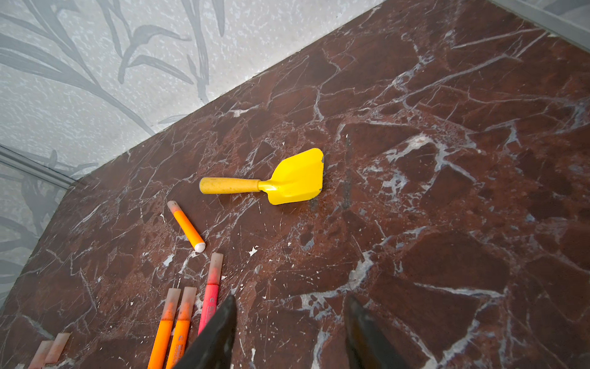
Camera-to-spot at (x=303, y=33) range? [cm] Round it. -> 47
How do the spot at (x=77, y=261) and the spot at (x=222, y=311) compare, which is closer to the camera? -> spot at (x=222, y=311)
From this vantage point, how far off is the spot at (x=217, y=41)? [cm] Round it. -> 47
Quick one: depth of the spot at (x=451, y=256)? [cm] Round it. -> 18
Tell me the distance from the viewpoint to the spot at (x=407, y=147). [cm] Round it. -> 25
